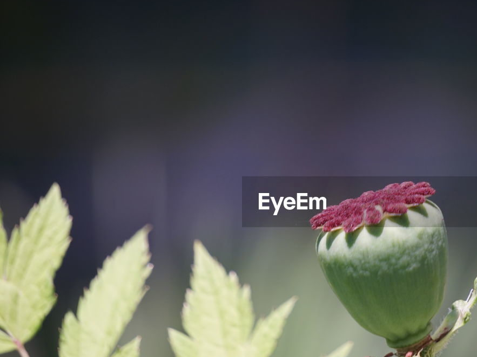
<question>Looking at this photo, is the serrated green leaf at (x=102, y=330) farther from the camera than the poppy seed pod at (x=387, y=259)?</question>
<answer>Yes.</answer>
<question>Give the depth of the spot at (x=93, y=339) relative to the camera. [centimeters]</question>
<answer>19.6 centimetres.</answer>
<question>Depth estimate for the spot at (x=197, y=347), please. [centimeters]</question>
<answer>19.5 centimetres.</answer>
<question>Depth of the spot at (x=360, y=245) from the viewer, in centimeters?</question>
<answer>16.2 centimetres.</answer>
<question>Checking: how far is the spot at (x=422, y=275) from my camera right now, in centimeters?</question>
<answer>16.0 centimetres.</answer>
